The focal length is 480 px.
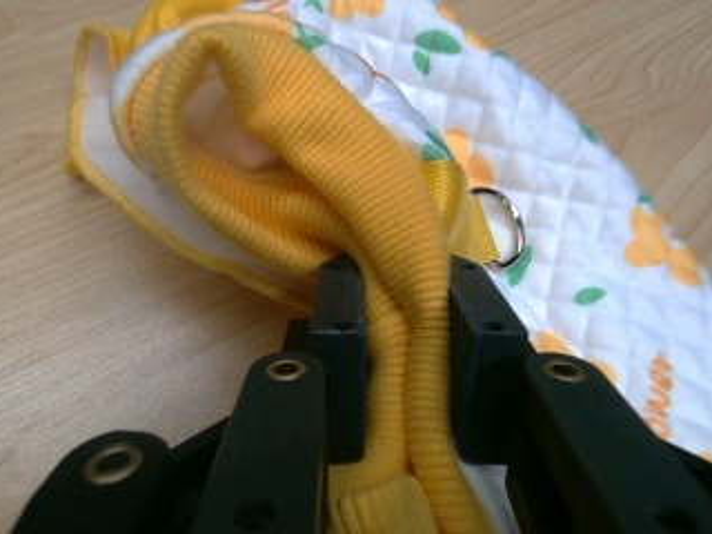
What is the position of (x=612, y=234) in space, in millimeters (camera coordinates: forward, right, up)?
(129, 69, 9)

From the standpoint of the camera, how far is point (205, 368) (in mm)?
132

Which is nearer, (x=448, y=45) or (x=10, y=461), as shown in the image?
(x=10, y=461)

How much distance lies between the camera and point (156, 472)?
0.056 m

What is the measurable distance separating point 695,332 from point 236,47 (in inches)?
4.68

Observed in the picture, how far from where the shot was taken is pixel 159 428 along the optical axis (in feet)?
0.404

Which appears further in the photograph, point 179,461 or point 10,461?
point 10,461

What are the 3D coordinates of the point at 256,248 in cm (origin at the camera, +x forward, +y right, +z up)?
(9.7, -2.0, 0.4)

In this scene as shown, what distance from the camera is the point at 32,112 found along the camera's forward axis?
16.2 cm

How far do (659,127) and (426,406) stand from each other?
19.5 centimetres

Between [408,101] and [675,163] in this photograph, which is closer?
[408,101]

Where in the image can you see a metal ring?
(499,223)

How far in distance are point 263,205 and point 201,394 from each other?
0.061 meters

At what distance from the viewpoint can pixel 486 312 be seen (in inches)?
3.19

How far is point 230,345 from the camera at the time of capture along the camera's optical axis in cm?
13.6

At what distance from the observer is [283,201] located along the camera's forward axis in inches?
3.80

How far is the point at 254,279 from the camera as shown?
114 millimetres
